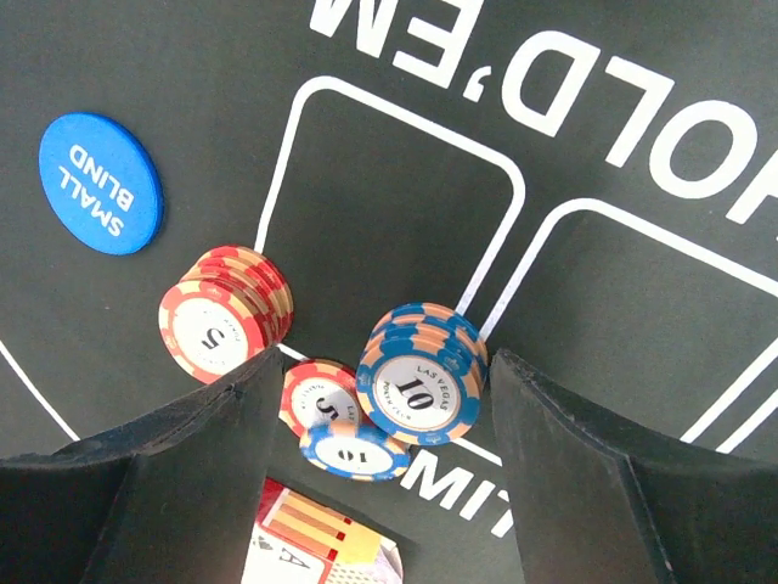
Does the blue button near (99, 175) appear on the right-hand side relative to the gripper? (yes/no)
no
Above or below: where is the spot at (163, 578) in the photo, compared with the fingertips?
below
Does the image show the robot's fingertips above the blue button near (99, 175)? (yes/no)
no
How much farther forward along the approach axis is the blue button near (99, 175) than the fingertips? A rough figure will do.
6cm
